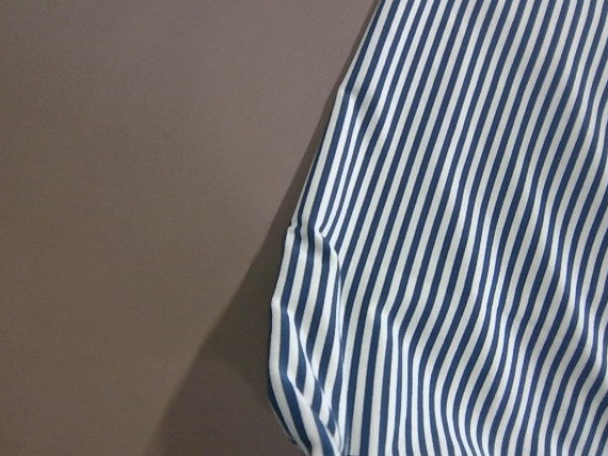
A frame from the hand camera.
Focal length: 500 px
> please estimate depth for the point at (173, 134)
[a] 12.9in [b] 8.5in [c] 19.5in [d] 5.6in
b
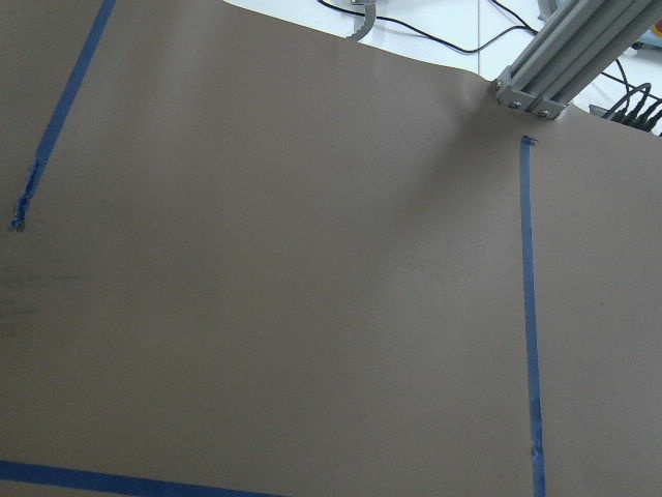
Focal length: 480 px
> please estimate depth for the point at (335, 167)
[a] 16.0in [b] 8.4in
a
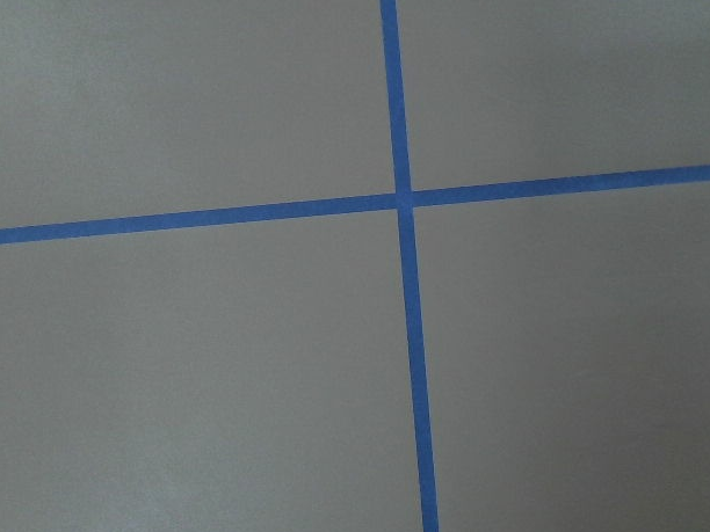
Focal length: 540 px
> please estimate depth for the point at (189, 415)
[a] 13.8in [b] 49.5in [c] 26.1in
a
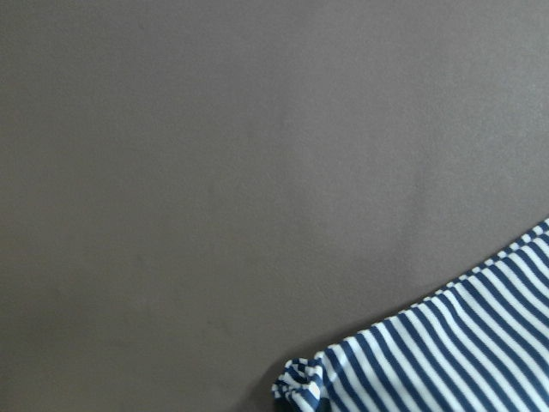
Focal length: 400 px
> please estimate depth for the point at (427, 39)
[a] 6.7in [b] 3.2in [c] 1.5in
a
